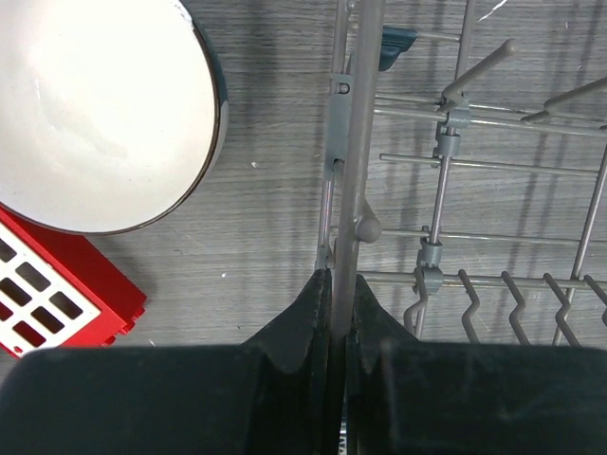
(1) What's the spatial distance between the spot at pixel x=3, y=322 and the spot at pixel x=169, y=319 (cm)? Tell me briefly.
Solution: Close to 8.5 centimetres.
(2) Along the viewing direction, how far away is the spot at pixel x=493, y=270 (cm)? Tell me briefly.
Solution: Close to 26.0 centimetres.
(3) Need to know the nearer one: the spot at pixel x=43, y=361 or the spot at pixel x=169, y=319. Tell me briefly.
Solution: Looks like the spot at pixel x=43, y=361.
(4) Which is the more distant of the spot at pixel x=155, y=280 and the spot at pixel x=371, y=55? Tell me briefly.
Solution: I'd go with the spot at pixel x=155, y=280.
